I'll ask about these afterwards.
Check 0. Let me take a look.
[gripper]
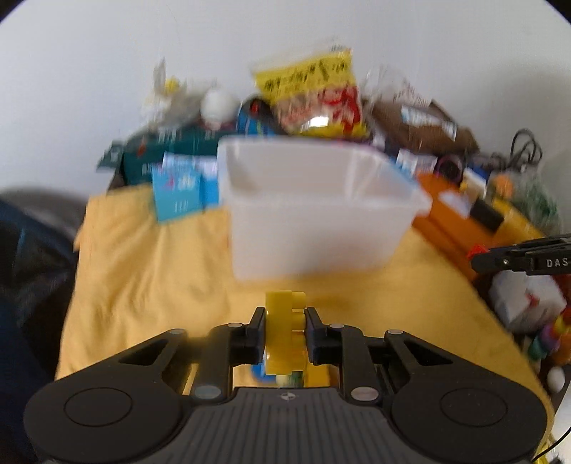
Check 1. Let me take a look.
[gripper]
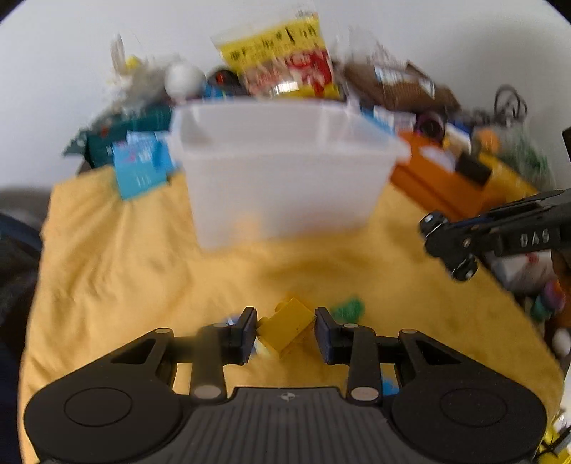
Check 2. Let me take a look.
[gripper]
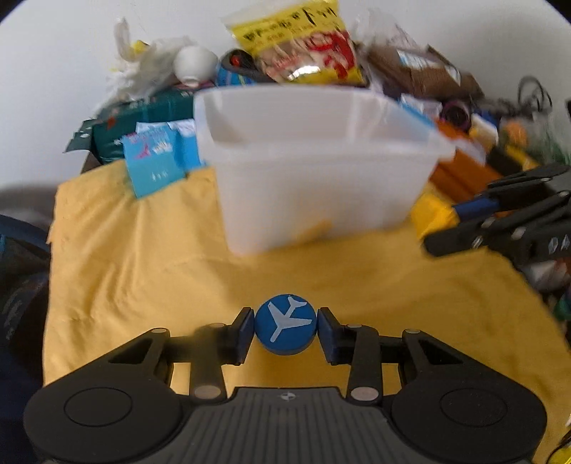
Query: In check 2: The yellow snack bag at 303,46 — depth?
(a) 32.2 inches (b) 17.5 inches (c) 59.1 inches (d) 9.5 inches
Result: b
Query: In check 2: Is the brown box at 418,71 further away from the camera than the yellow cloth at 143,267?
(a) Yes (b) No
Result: a
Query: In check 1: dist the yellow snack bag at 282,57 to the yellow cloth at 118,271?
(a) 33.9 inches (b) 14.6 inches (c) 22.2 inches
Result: c
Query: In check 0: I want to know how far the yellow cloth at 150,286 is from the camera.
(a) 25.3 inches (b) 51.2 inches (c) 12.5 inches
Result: c
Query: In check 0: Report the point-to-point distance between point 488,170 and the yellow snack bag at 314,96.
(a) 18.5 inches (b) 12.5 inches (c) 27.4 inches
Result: a
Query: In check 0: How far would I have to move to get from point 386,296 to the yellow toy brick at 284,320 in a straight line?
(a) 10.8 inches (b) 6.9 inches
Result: a
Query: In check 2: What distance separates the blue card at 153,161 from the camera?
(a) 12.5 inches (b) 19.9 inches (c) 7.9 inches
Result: a
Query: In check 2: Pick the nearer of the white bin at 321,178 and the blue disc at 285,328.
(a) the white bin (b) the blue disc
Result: b
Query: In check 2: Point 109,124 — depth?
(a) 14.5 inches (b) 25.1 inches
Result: a
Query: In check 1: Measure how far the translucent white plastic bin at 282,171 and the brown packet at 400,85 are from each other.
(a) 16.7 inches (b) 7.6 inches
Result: a
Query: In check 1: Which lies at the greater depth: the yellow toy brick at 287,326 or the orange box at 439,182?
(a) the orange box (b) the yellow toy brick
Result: a
